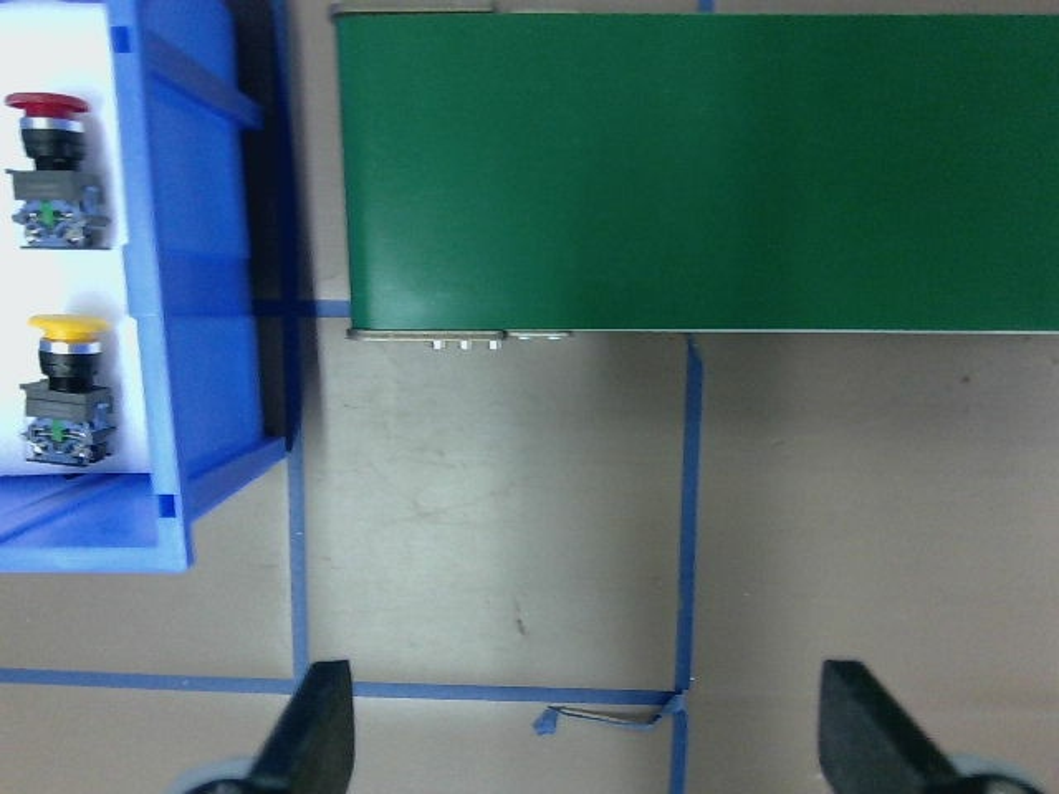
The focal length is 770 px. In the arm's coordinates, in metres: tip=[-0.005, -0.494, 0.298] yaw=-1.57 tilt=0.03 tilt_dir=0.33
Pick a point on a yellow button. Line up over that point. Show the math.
Yellow button: at (60, 326)
Where the gripper would land: (563, 452)
Error right in the picture ≈ -0.265 m
Error up in the picture ≈ 0.081 m
Picture right, in the arm's axes = (cos(yaw), sin(yaw)) = (cos(-1.57), sin(-1.57)) = (0.001, -1.000)
Picture up, in the arm's axes = (-sin(yaw), cos(yaw)) = (1.000, 0.001)
Move = error right × picture right + error up × picture up = -0.265 × (0.001, -1.000) + 0.081 × (1.000, 0.001) = (0.081, 0.265) m
New position = tip + move = (-0.005, -0.494) + (0.081, 0.265) = (0.076, -0.229) m
Distance to move = √(0.081² + 0.265²) = 0.277 m
Lined up already (within 0.02 m)? 0.277 ≥ 0.02, so no
